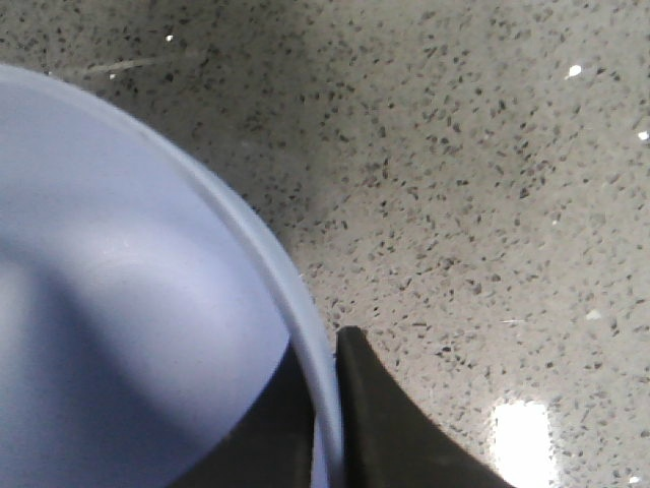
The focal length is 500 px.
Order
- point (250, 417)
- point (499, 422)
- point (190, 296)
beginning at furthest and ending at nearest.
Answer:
point (499, 422)
point (190, 296)
point (250, 417)

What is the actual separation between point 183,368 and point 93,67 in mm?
107

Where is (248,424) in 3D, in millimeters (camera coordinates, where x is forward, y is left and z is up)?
(77, 12, -29)

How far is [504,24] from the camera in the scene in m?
0.158

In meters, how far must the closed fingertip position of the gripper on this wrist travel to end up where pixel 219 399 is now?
0.046

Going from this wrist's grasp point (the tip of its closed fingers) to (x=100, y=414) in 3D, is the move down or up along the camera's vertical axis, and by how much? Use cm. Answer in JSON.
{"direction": "down", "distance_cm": 2.3}

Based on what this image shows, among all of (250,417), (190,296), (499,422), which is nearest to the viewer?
(250,417)

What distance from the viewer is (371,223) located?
0.167m

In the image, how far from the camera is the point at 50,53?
0.174 metres

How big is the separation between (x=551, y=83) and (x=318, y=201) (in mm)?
83

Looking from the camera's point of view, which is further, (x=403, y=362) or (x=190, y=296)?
(x=403, y=362)

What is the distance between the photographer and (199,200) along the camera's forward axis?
120 mm

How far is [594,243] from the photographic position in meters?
0.160

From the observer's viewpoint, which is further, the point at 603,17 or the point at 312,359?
the point at 603,17

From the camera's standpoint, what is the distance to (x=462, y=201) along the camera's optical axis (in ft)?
0.536

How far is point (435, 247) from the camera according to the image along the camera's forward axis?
0.543 ft

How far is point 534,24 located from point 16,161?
15.1 centimetres

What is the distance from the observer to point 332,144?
0.166m

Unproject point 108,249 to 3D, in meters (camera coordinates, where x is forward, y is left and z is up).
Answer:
(0.145, 0.064, -0.005)

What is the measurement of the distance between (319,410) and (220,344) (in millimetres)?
64

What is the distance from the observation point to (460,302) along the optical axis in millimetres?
166

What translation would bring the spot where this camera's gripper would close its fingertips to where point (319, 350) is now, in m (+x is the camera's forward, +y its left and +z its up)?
(-0.019, 0.003, 0.009)

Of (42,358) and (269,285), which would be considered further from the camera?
(42,358)

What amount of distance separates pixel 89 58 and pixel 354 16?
0.092m

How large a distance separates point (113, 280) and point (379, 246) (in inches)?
3.29

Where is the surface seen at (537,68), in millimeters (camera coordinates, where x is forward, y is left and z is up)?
(158, -66, 52)

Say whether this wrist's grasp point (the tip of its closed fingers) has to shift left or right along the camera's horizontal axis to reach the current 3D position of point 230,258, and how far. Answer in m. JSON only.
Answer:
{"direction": "left", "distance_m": 0.028}
